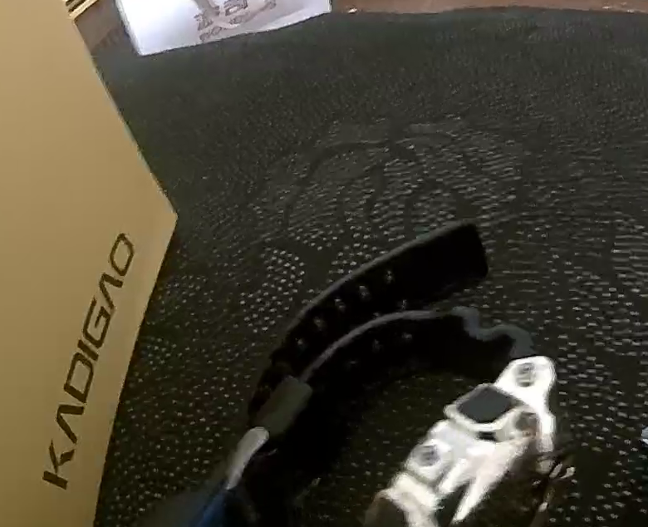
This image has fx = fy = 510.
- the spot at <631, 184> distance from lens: 14.4 cm
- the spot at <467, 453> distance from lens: 8.4 cm
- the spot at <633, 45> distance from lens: 19.4 cm
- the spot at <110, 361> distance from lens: 13.9 cm
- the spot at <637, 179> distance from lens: 14.5 cm
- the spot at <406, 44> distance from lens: 22.3 cm
